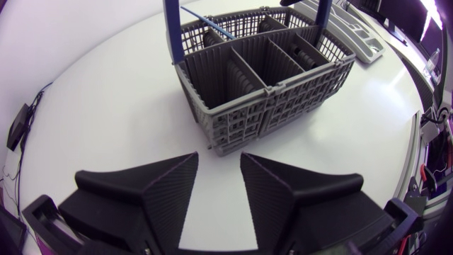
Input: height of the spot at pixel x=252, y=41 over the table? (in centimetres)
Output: 10
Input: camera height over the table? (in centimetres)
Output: 21
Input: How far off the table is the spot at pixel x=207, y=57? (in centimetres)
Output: 9
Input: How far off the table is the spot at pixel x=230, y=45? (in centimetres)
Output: 10
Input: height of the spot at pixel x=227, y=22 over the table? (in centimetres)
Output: 10
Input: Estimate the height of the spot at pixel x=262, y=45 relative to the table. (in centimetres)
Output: 9
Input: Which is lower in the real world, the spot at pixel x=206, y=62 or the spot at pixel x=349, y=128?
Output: spot at pixel x=349, y=128
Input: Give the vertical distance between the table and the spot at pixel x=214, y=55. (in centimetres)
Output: 9
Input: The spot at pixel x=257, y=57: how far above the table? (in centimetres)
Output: 7
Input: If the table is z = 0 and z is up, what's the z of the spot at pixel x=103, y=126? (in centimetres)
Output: 0
